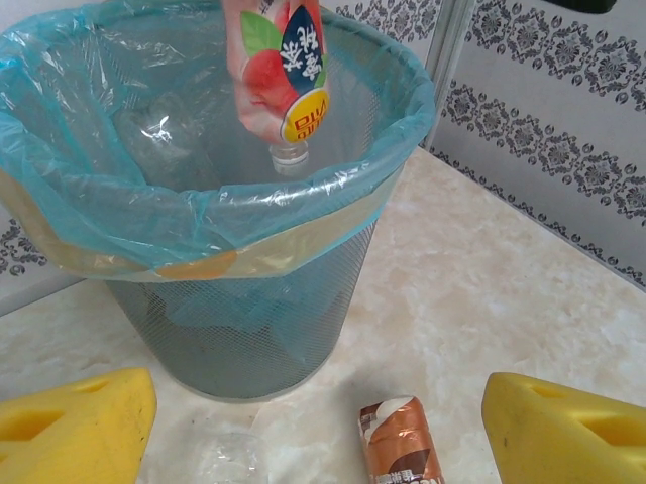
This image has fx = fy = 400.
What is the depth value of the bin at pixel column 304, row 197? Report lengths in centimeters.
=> Around 17.6 centimeters.
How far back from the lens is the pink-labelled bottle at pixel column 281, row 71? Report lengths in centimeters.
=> The camera is 24.2 centimeters from the pink-labelled bottle at pixel column 281, row 71.
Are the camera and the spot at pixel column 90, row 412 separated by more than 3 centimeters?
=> Yes
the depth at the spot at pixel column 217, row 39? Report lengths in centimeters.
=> About 34.6 centimeters from the camera.
